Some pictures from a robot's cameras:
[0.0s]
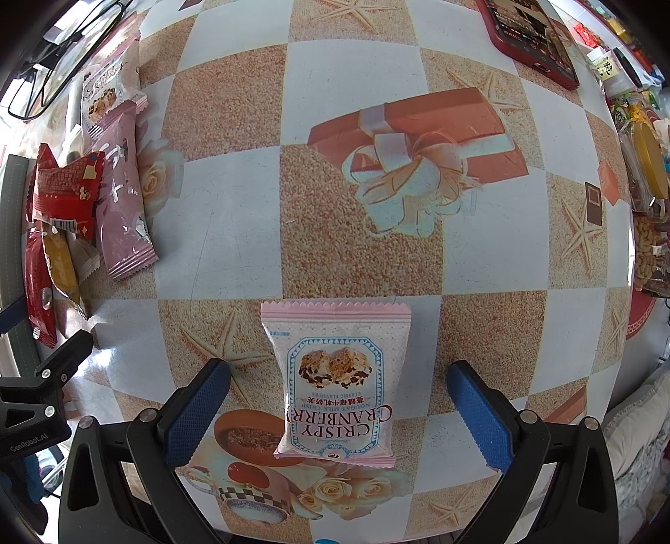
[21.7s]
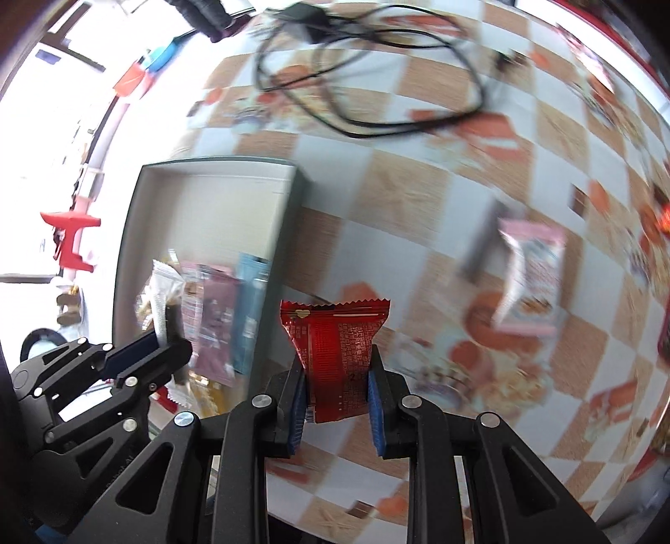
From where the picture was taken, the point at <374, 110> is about eight inches away.
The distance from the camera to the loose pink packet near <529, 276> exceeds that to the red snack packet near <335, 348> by two inches.
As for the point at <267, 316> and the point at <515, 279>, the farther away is the point at <267, 316>.
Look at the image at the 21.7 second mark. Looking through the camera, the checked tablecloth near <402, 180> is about eight inches away.
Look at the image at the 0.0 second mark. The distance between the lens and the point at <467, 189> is four inches.
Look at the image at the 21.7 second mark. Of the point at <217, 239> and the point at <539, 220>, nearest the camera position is the point at <539, 220>.
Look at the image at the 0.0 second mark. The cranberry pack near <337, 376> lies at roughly four inches from the camera.
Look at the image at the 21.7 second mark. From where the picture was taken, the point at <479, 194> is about seven inches away.
